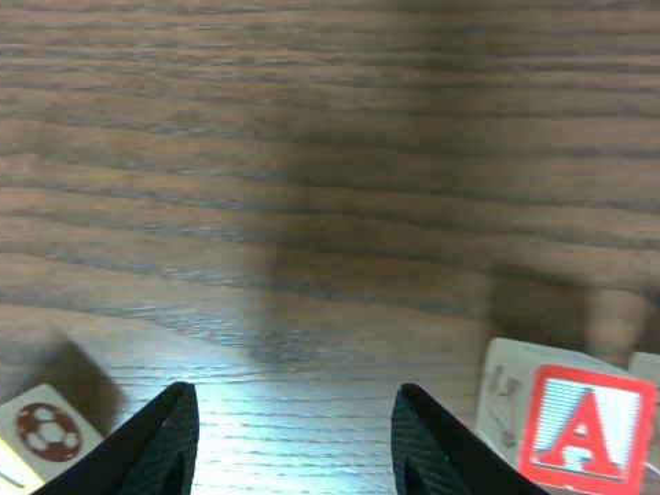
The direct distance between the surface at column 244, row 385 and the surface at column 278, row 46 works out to 11 centimeters.
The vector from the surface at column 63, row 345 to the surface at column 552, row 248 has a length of 16 centimeters.
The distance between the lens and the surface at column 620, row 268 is 15 centimeters.
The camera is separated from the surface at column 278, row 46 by 14 centimeters.
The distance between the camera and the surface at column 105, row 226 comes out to 14 centimeters.
